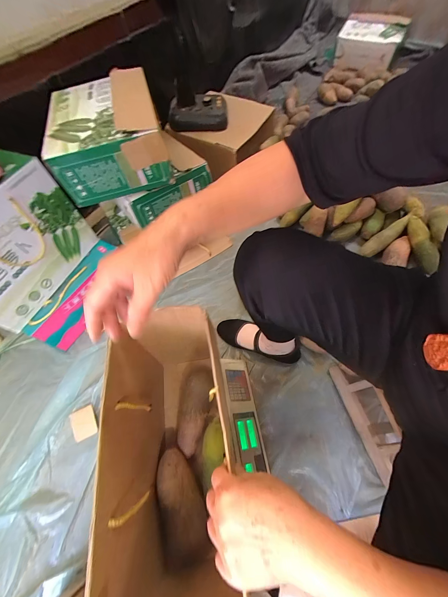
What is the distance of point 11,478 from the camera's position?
587mm

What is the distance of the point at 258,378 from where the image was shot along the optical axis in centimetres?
65.5

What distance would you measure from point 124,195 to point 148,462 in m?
0.631

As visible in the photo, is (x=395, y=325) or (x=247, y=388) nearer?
(x=395, y=325)

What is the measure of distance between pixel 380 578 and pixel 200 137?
1230 mm

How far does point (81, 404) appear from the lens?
0.640m

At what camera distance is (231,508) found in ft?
0.711

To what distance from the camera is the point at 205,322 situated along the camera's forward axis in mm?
347

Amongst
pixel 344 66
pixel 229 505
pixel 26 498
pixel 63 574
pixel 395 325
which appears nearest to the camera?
pixel 229 505

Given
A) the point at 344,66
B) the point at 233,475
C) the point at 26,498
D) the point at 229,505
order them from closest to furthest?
1. the point at 229,505
2. the point at 233,475
3. the point at 26,498
4. the point at 344,66

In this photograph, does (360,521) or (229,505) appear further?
(360,521)

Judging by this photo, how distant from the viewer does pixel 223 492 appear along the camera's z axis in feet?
0.741

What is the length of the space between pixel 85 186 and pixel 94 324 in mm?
521

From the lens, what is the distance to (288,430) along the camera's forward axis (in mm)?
580

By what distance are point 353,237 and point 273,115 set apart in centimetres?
67.9

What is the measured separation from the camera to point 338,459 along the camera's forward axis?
1.770 ft

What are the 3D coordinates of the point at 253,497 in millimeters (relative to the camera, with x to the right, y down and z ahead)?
(27, 186, 220)

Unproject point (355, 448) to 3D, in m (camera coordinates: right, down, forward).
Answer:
(0.308, 0.352, 0.554)

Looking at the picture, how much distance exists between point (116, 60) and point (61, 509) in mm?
1272

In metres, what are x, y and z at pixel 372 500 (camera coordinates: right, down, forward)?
(0.329, 0.449, 0.525)

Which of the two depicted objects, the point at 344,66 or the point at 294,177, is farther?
the point at 344,66

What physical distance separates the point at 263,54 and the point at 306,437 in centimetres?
194.6

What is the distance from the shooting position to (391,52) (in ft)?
4.881
